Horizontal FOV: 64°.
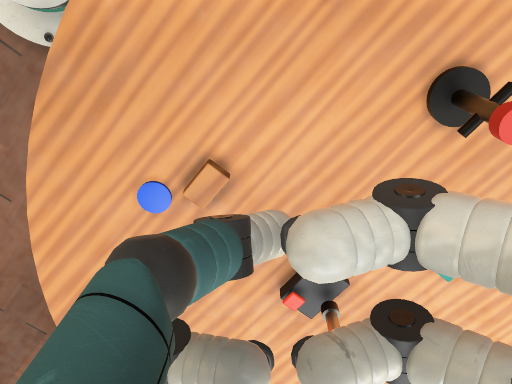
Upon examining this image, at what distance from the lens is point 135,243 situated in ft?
0.26

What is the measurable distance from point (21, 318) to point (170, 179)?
4.607 feet

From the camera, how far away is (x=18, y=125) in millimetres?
1254

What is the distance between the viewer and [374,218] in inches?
3.38

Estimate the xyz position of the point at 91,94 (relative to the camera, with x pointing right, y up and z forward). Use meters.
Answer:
(-0.192, 0.114, 0.477)

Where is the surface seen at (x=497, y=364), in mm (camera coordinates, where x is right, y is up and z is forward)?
(54, -38, 91)

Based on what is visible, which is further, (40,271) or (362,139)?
(40,271)

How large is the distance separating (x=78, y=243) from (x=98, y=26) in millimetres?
286

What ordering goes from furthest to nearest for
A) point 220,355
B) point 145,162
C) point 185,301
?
1. point 145,162
2. point 220,355
3. point 185,301

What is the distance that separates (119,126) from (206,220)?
1.392ft

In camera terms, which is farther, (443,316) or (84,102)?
(443,316)

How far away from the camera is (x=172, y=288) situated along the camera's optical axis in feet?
0.26

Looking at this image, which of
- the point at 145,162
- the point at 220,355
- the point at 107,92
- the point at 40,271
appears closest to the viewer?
the point at 220,355

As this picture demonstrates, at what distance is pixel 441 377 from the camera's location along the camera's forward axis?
96mm

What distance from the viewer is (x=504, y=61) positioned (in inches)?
18.08

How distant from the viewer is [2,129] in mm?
1259

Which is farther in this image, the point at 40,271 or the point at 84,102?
the point at 40,271

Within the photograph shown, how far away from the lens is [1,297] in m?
1.53

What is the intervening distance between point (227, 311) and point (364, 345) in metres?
0.53

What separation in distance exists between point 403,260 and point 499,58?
0.47m

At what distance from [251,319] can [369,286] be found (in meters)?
0.18

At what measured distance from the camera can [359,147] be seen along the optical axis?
0.50 m

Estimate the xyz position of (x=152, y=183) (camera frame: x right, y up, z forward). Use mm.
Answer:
(-131, 11, 518)
